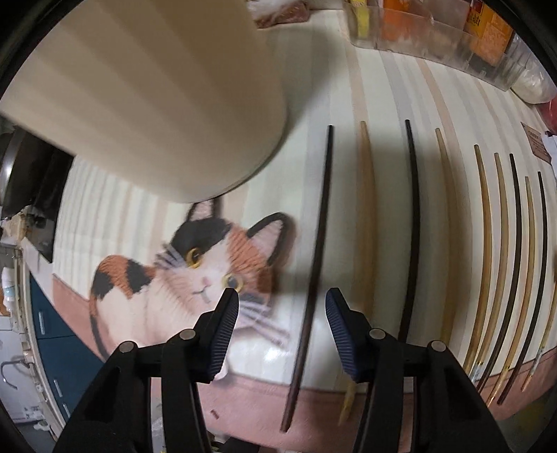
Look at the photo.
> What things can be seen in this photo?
Thin sticks, a cat-print striped mat, a cream cylinder, clear containers, gripper fingers
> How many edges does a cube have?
A cube has twelve edges.
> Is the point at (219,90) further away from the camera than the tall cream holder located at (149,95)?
Yes.
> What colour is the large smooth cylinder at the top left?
Cream
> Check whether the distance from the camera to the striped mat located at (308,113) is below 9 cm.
No.
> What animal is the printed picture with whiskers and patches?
A cat
